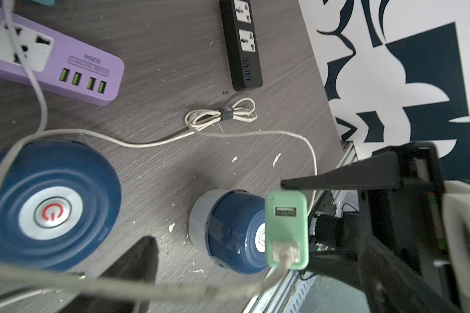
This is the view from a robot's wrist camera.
gripper lateral delta to the adapter: 19 mm to the right
the black strip lateral side relative to the gripper: Left
the black strip above/below tool axis (wrist cam): 37 mm up
the black strip axial distance ahead of gripper: 343 mm
fingers to the adapter forward along the gripper's pointing direction: 25 mm
